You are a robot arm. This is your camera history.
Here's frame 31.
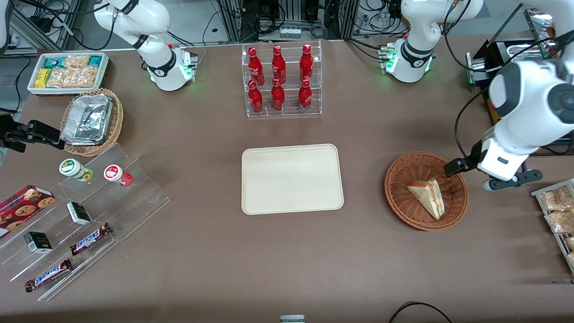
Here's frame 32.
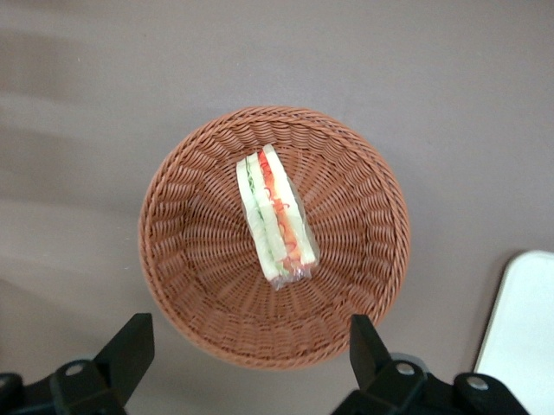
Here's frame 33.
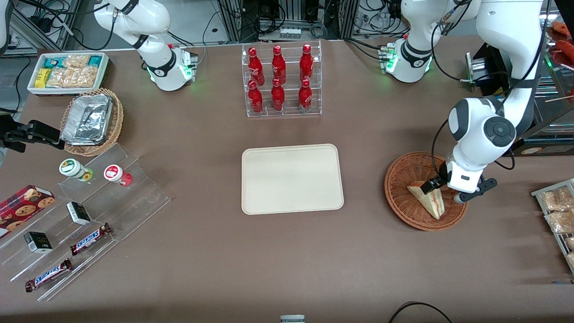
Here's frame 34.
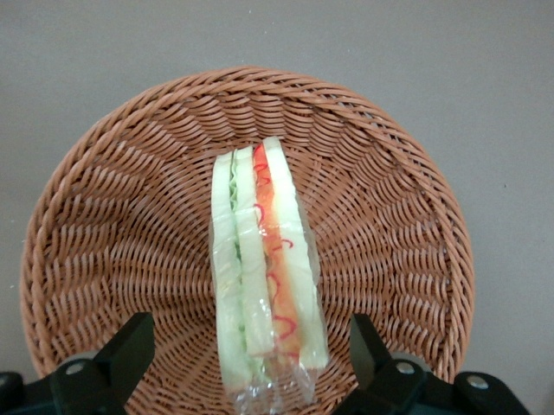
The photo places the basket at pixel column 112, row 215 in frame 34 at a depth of 9.7 inches.
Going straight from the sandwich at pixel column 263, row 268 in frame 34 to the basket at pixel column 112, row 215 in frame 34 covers 5.7 inches.
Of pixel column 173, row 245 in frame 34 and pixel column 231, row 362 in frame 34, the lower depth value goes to pixel column 231, row 362 in frame 34.
